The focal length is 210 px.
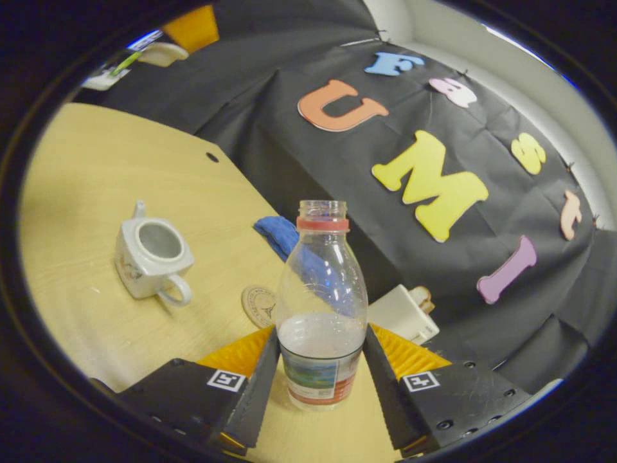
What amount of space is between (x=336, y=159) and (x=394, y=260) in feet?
1.44

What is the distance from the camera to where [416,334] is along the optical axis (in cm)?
38.7

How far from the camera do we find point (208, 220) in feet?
1.12

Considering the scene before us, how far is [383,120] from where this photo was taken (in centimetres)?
68.8

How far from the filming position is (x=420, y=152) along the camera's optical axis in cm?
64.3

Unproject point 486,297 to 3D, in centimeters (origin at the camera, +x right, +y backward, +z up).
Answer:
(58.9, -48.4, -23.0)

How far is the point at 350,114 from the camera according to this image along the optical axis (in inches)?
28.27

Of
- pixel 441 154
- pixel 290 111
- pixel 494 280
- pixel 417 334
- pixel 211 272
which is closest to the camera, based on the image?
pixel 211 272

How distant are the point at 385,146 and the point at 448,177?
0.26 meters

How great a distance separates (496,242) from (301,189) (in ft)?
2.36

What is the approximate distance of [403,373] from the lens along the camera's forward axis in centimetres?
6.7

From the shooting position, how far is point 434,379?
0.05m

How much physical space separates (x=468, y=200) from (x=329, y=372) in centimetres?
73.6

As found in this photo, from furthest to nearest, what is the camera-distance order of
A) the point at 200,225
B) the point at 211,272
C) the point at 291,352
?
the point at 200,225
the point at 211,272
the point at 291,352

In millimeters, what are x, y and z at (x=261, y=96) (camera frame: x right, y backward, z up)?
(-229, -803, 741)

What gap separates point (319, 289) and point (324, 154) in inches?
27.92

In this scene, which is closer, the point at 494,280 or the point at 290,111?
the point at 494,280

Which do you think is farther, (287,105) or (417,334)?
(287,105)

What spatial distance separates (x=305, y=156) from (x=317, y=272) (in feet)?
2.32

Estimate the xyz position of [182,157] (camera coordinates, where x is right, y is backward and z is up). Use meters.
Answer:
(-0.333, -0.457, 0.229)

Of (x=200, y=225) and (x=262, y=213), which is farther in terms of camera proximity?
(x=262, y=213)

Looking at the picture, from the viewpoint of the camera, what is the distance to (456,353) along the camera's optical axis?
0.48 metres

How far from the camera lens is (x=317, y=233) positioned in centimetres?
11.7
